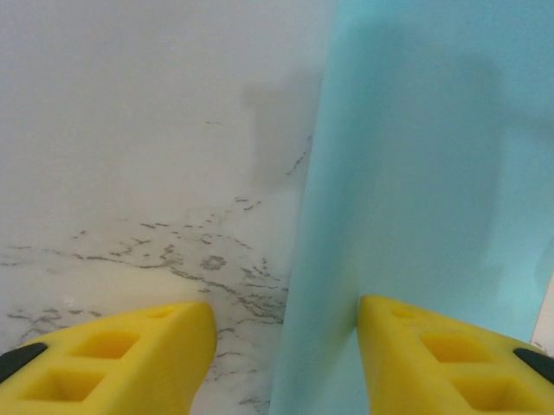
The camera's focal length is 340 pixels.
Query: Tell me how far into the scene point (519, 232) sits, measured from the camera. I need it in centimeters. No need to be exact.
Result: Approximately 11 centimeters.
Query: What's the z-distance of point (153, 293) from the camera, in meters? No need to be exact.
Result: 0.08 meters from the camera.
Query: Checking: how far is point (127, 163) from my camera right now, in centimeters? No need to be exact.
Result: About 7 centimeters from the camera.
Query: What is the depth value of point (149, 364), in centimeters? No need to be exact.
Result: Estimated at 6 centimeters.
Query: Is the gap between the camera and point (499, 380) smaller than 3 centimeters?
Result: no
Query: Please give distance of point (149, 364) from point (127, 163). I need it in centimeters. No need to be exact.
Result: The distance is about 4 centimeters.
